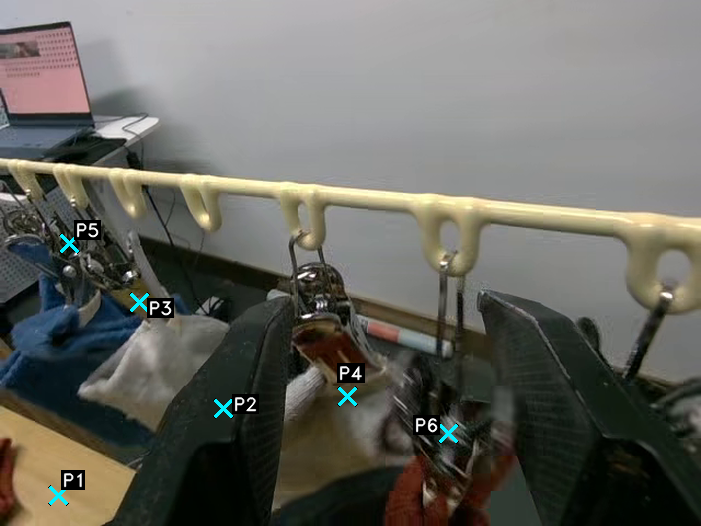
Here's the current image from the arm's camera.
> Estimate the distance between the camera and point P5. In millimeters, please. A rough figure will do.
around 191 mm
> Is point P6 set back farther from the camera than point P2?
yes
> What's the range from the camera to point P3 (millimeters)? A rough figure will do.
around 190 mm
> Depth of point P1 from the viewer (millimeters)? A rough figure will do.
around 322 mm
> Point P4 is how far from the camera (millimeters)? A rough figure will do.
around 150 mm
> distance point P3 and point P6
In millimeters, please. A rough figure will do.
around 152 mm
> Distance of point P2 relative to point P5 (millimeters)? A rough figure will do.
around 170 mm
